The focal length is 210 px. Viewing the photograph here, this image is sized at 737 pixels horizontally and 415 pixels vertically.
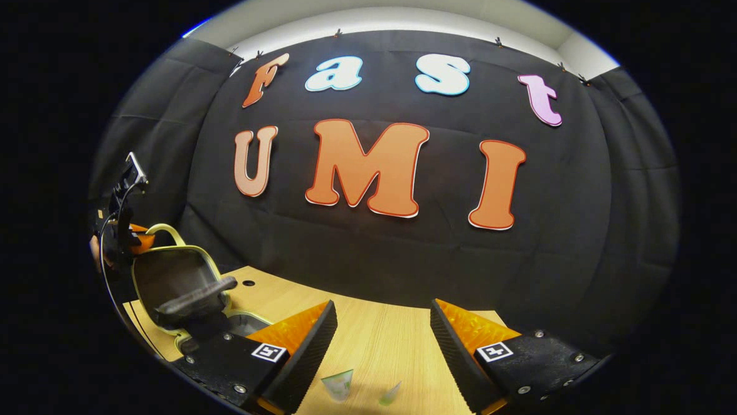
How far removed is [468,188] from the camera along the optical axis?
0.513 meters

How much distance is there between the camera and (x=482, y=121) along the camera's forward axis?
0.480m

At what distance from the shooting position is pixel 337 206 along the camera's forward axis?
0.612 m

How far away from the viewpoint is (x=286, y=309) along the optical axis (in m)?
0.536

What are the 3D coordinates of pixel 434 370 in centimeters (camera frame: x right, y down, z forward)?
(15.5, 43.1, 32.1)

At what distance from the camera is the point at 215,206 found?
0.748 meters

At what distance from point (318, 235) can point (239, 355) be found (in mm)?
602

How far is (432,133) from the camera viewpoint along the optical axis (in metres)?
0.519

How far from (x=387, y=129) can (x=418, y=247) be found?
0.392 meters

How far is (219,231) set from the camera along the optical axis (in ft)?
2.491

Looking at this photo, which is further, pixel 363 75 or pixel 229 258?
pixel 229 258

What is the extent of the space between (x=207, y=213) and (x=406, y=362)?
1048 millimetres

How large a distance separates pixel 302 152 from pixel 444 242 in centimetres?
53.7

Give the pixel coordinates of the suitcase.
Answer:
[184,297]

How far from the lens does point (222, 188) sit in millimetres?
724

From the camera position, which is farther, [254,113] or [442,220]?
[254,113]

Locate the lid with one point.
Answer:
(166, 274)

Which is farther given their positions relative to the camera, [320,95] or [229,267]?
[229,267]

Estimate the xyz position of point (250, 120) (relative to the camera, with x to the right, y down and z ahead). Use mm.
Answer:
(-480, -414, 676)
